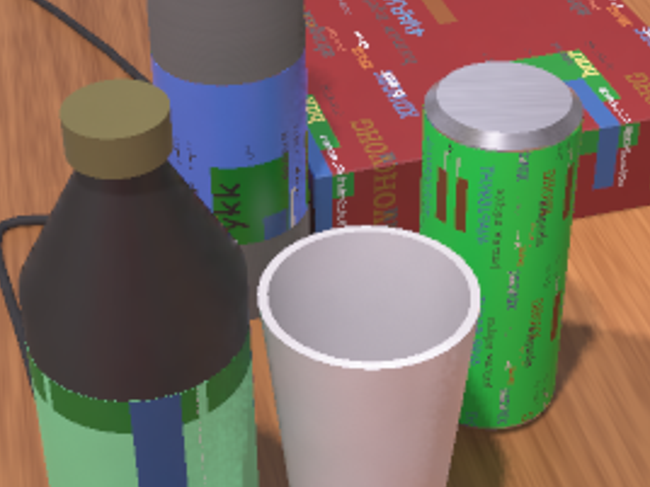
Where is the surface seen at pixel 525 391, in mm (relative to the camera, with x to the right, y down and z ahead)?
(73, 54, 554)

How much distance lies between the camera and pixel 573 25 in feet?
2.332

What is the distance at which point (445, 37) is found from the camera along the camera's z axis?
2.308 feet

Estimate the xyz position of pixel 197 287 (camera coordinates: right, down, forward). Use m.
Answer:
(-0.035, 0.012, 0.411)

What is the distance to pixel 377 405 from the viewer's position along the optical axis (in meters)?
0.446

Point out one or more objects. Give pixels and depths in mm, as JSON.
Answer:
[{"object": "bottle", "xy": [144, 384], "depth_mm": 414}, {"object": "cup", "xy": [367, 413], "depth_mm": 449}, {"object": "can", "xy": [505, 224], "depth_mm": 503}]

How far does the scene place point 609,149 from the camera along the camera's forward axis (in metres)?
0.651

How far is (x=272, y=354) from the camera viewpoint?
1.503 ft

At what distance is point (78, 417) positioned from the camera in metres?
0.426

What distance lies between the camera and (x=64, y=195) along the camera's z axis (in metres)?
0.411

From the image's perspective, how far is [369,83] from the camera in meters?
0.672
